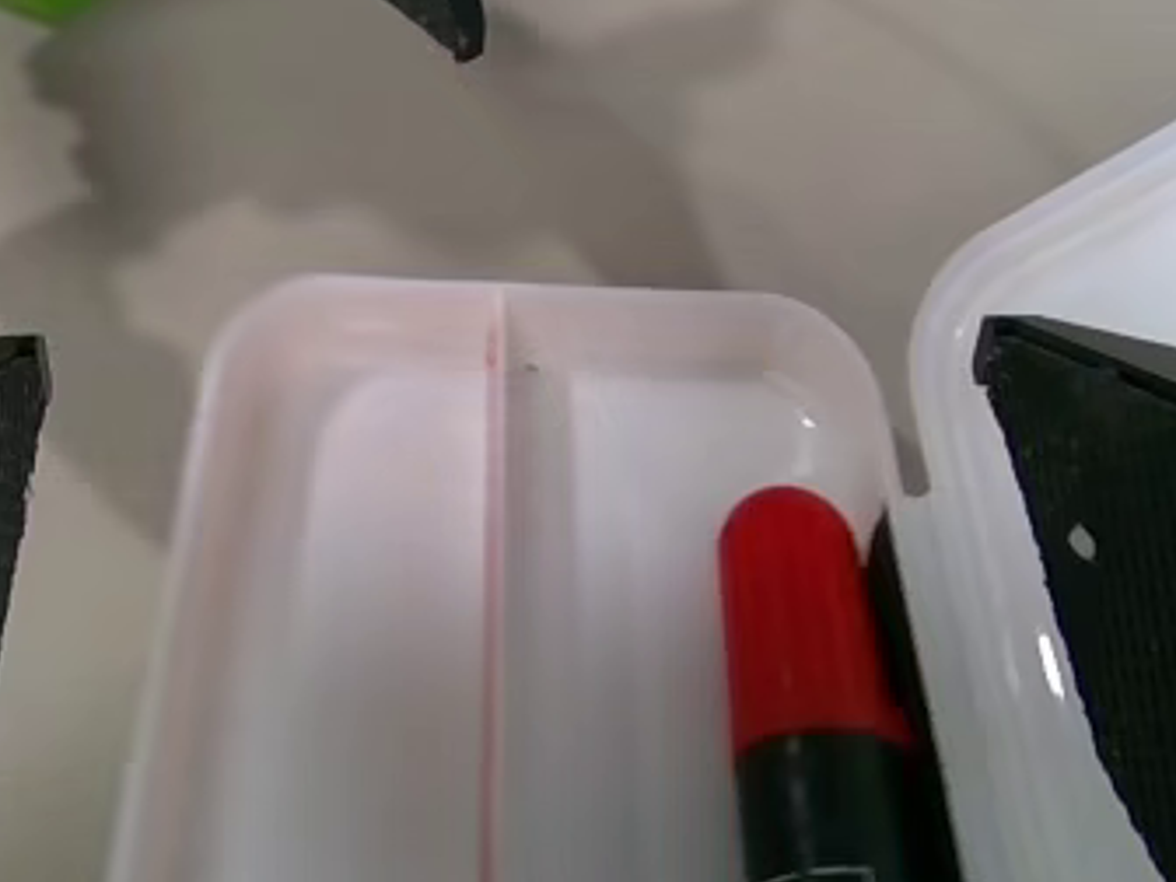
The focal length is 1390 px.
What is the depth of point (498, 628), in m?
0.180
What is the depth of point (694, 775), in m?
0.164
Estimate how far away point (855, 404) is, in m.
0.188
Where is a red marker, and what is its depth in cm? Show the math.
Position in the image: (820, 733)
Opposite edges: (741, 809), (911, 785)
Span in pixels = √((911 − 741)² + (809 − 785)²) = 172 px
True span ≈ 1.8 cm
Depth = focal length × true span / span in pixels = 1390 × 1.8 / 172 = 14.5 cm
